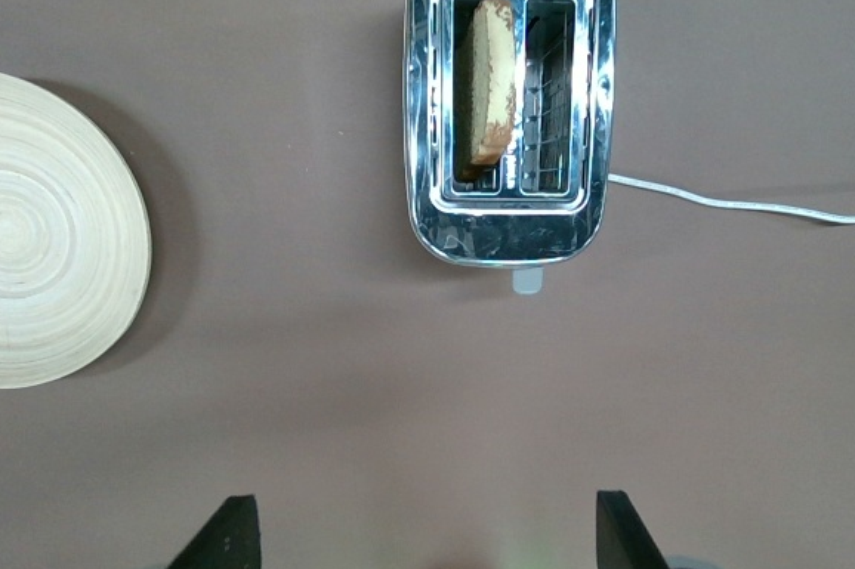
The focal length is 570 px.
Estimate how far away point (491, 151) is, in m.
0.404
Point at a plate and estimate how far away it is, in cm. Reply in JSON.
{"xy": [70, 229], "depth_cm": 55.8}
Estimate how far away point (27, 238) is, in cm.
55.6
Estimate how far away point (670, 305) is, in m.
0.640
